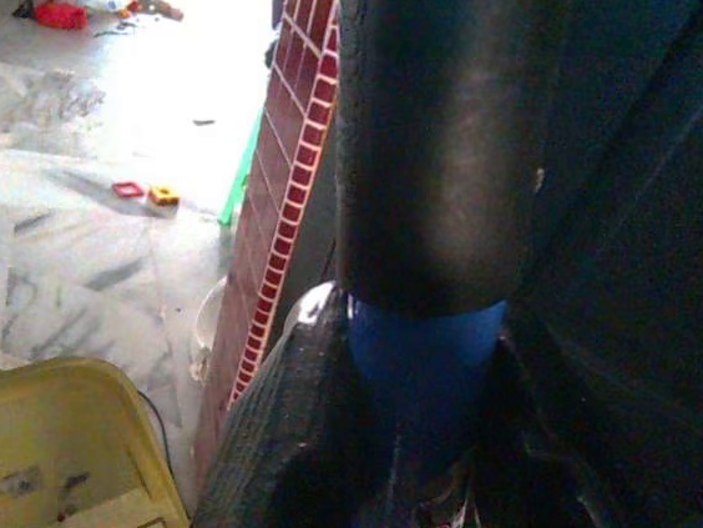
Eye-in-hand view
Q: Need depth of point [461, 418] from the camera. Tell me briefly.
A: Somewhere near 0.069m.
Q: Is point [200, 280] nearer the camera than point [166, 382] is?
A: no
Q: Estimate how far point [166, 382] lies from point [87, 257] in the physical scene. Tell me briefly.
A: Close to 0.416m.
Q: Give the depth of point [383, 386] relative to the camera. Tell me briefly.
A: About 0.067m.
Q: I'm checking: point [168, 519] further than 0.3m from the camera?
A: yes
